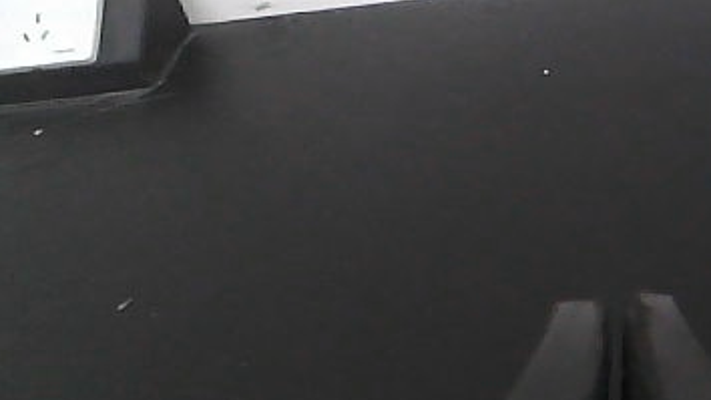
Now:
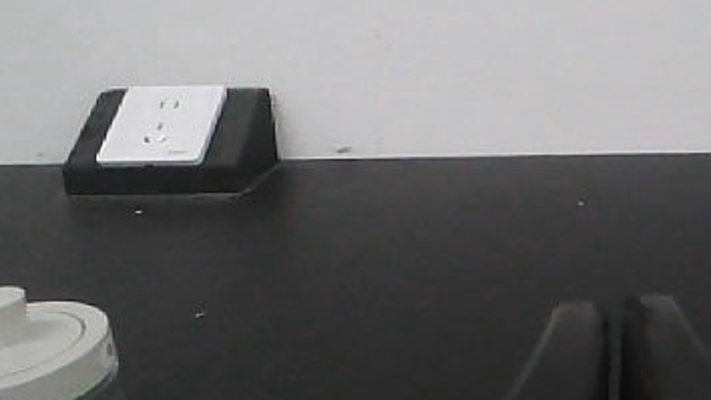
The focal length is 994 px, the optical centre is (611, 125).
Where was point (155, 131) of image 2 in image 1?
[34, 25]
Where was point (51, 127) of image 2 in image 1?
out of view
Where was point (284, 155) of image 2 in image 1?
[195, 20]
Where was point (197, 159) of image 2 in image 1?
[91, 57]
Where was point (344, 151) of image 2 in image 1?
[265, 8]
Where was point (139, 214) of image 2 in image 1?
[39, 136]
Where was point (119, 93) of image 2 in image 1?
out of view
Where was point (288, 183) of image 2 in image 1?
[206, 63]
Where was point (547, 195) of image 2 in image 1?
[506, 60]
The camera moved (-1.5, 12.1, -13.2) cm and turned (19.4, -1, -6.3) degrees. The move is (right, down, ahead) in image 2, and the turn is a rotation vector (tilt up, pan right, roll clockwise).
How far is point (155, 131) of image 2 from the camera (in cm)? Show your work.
Match in image 1: (34, 25)
Lens distortion: small
With the camera's turn undone = (34, 25) rotated by (-19.4, 1, 6.3) degrees = (46, 302)
Disparity in y = 302 - 131 = 171 px
Pixels from centre = 302 - 125 = 177 px
Depth = (focal length · move down - pixels from centre · move ahead) / disparity = (994 · 12.1 - 177 · (-13.2)) / 171 = (12027.4 - (-2336.4)) / 171 = 14363.8 / 171 = 84.0 cm
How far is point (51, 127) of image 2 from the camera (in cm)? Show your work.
Match in image 1: out of view, so can't triangulate
Estimated depth ≈ 90.8 cm
